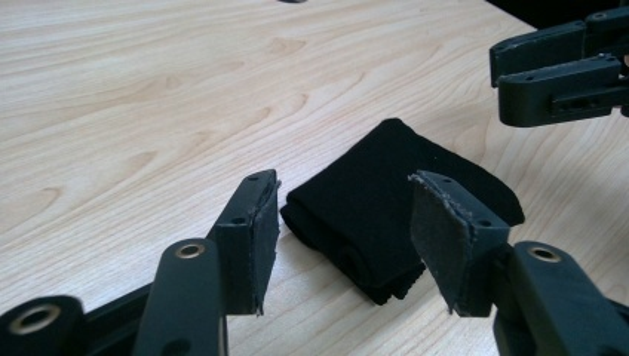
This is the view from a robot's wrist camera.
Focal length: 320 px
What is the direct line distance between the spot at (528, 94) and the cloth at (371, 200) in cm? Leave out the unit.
8.0

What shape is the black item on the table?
It is roughly square.

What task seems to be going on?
Folding a cloth

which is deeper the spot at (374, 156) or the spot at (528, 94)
spot at (374, 156)

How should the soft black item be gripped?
Pinch its layers together gently

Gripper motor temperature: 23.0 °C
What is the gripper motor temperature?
The gripper motor temperature is 23.0 °C.

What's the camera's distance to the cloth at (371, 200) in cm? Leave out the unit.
15.3

